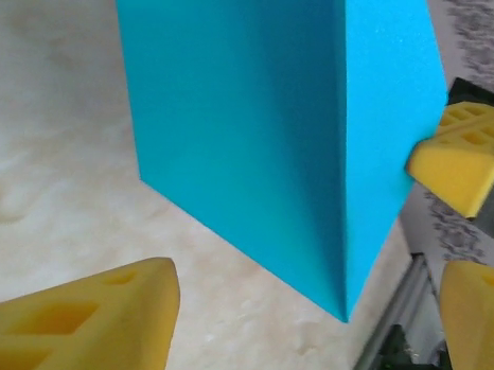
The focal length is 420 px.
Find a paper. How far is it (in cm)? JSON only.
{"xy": [261, 136], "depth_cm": 18.0}
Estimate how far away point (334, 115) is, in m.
0.171
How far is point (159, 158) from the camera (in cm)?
19.4
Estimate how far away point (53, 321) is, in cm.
7.2
